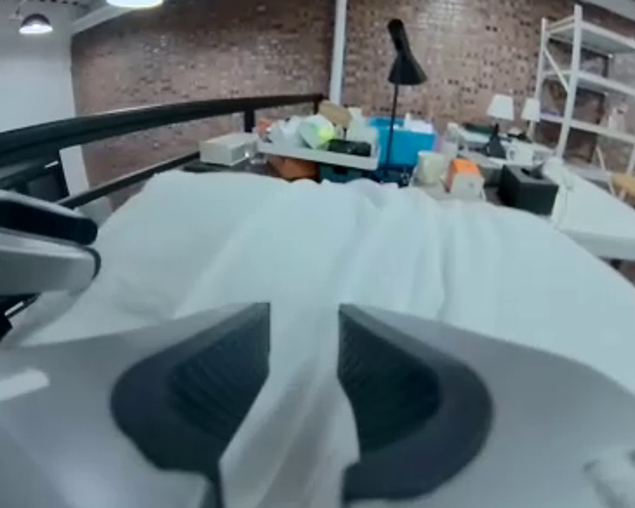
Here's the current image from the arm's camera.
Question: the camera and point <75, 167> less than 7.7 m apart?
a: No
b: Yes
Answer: b

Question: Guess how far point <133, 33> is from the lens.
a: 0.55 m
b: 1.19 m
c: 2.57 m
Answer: c

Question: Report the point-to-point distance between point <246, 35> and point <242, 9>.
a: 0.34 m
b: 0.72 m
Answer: a

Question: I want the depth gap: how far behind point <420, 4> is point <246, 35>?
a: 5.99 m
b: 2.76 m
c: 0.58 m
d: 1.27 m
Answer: c

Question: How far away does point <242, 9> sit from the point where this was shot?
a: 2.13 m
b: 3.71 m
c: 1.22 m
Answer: a

